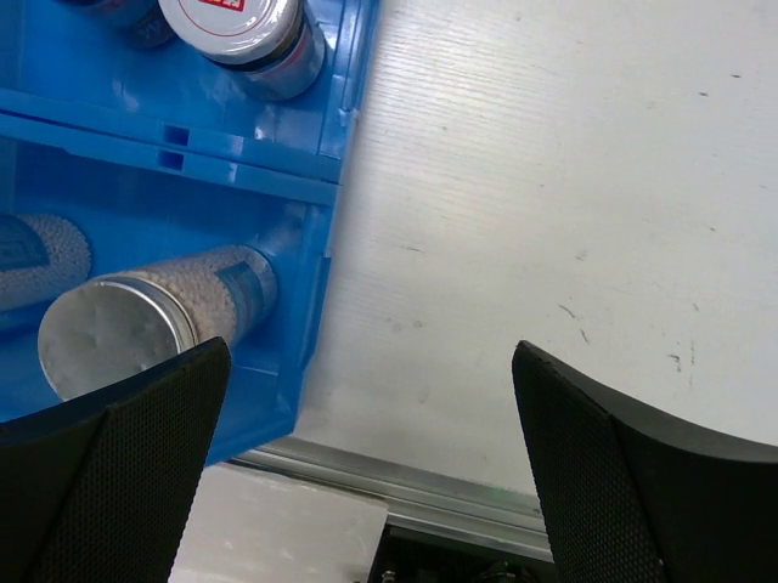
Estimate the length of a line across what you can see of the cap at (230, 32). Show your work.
Physical size ≈ 5.0 cm
Opposite edges: (175, 32), (289, 32)
Apparent size = 289 - 175 = 114 px
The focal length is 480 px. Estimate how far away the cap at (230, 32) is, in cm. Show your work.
Depth = focal length * physical size / apparent size = 480 * 5.0 / 114 = 21.1 cm
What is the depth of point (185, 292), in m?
0.199
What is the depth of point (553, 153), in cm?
30.8
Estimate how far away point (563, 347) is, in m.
0.332
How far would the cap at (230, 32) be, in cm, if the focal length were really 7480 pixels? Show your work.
Depth = focal length * physical size / apparent size = 7480 * 5.0 / 114 = 328.1 cm
